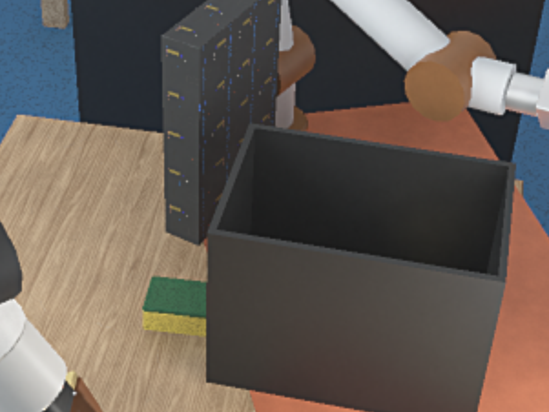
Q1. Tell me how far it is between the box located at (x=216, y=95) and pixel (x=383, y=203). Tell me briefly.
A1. A string stretched from the box located at (x=216, y=95) to pixel (x=383, y=203) would measure 0.8 ft.

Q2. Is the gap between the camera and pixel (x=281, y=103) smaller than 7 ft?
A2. yes

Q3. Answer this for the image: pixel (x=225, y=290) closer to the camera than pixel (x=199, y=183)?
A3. yes

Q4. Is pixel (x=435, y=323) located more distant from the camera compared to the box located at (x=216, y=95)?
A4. no

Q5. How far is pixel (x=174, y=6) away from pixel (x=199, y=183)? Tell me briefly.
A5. Straight-line distance, pixel (x=174, y=6) to pixel (x=199, y=183): 1.8 ft.

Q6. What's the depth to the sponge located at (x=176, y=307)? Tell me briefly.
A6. The z-distance from the camera to the sponge located at (x=176, y=307) is 4.6 ft.

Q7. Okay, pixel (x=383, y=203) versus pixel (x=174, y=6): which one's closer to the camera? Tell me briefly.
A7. Between pixel (x=383, y=203) and pixel (x=174, y=6), the one more in the foreground is pixel (x=383, y=203).

